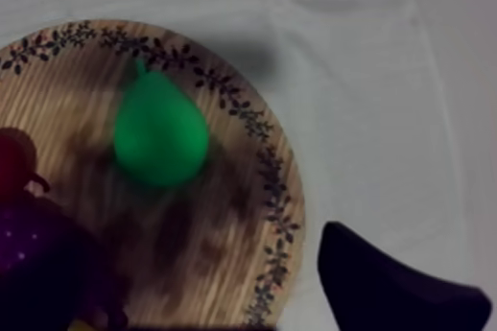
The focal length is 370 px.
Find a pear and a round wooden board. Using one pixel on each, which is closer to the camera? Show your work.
Pear: at (161, 134), depth ≈ 22.3 cm
Round wooden board: at (205, 237), depth ≈ 27.4 cm
Comparison: 22.3 < 27.4
Closer: pear
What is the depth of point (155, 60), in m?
0.269
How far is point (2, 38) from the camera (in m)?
0.244
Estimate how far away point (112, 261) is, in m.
0.258
